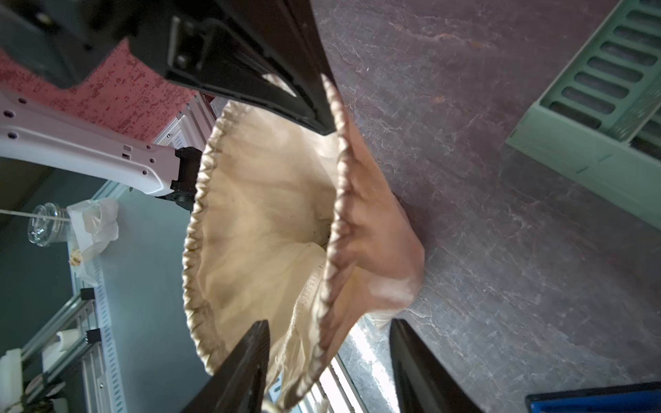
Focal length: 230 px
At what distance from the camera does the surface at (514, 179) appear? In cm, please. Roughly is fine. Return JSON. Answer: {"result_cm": 32}
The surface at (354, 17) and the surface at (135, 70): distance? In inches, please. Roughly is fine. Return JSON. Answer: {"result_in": 19}
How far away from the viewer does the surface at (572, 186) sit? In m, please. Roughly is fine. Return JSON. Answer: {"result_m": 0.30}
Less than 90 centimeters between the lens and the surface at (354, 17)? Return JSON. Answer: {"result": true}
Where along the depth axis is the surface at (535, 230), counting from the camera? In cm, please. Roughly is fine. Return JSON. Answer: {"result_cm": 30}
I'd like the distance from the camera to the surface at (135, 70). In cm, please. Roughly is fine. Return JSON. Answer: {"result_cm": 51}
